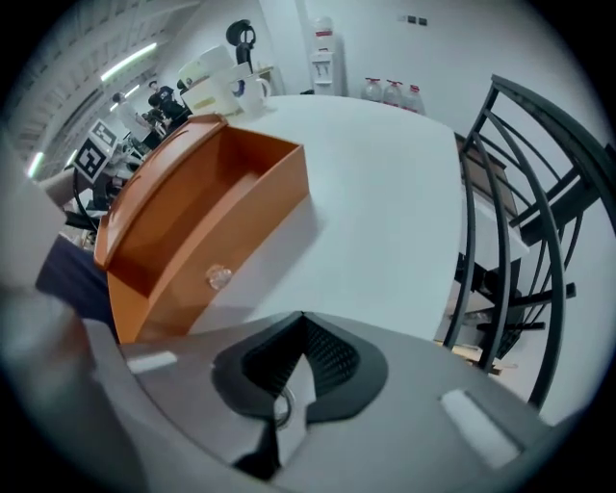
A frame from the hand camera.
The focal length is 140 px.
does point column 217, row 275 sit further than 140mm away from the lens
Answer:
No
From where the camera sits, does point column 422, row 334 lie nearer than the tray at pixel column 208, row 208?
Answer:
Yes
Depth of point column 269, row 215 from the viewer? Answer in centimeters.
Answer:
About 12.8cm.
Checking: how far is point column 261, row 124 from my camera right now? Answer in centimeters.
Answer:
It's 25.3cm away.
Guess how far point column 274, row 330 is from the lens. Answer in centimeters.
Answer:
It's about 8.1cm away.
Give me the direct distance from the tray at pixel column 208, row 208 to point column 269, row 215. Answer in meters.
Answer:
Looks like 0.100m.
